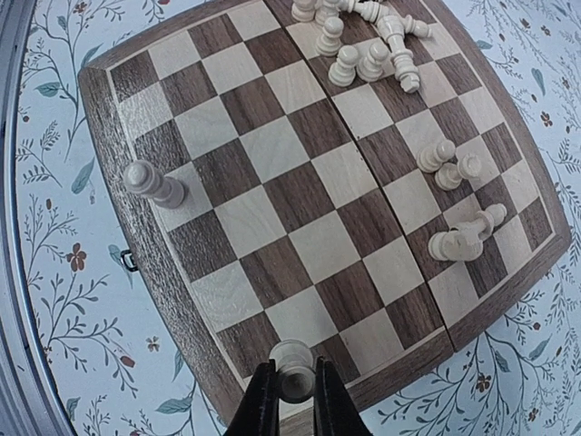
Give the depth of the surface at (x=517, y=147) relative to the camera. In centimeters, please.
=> about 18.2 centimeters
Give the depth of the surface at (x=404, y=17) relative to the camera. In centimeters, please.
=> about 18.8 centimeters
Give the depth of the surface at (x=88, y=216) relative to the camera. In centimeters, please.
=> about 18.3 centimeters
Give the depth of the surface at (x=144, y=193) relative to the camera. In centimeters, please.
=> about 12.5 centimeters
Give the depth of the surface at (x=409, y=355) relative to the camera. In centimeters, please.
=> about 16.0 centimeters
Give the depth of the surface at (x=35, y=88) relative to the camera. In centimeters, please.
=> about 19.1 centimeters
